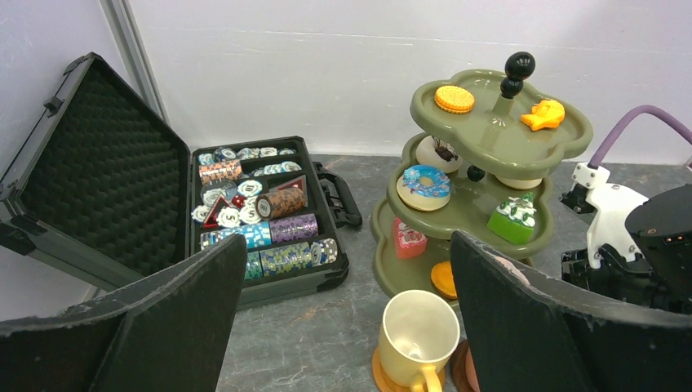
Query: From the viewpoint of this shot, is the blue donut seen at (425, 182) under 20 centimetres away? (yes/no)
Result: No
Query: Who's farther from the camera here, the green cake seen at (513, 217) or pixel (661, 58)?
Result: pixel (661, 58)
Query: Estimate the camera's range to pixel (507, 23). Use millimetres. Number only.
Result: 611
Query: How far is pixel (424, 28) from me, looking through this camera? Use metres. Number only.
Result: 0.615
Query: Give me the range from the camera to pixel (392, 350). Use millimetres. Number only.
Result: 353
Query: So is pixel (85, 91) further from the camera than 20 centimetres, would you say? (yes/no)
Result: Yes
